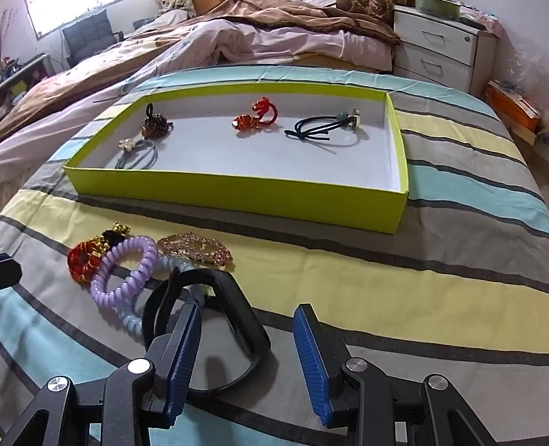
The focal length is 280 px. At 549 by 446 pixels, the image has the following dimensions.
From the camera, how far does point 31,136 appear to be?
0.49 m

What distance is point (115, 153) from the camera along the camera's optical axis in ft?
0.86

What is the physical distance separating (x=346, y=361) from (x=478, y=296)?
0.368 ft

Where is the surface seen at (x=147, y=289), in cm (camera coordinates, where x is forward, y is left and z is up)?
(15.1, 7.5, -3.9)

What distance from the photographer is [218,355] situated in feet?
0.41

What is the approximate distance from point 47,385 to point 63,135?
0.71 meters

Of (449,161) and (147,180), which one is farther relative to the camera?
(449,161)

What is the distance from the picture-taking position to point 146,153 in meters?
0.25

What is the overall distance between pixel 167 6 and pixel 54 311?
3.01 meters

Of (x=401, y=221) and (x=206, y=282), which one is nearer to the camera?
(x=206, y=282)

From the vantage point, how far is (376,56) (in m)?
0.99

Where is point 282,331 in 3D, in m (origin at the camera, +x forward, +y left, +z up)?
(0.131, -0.005, -0.053)

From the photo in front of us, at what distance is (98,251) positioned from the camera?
0.17 meters

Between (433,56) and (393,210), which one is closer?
(393,210)

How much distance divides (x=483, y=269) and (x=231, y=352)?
15.9cm

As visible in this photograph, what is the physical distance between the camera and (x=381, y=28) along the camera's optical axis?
0.96 meters

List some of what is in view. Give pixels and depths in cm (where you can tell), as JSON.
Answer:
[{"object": "red tie", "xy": [83, 260]}, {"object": "pink sparkly clip", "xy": [197, 251], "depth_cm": 16.4}, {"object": "striped tabletop", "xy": [407, 282], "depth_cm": 14.3}, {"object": "green tray", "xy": [229, 196], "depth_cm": 17.5}, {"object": "pale blue coil", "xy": [131, 321], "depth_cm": 13.2}, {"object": "purple coil", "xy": [124, 269]}]

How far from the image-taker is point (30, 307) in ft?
0.47
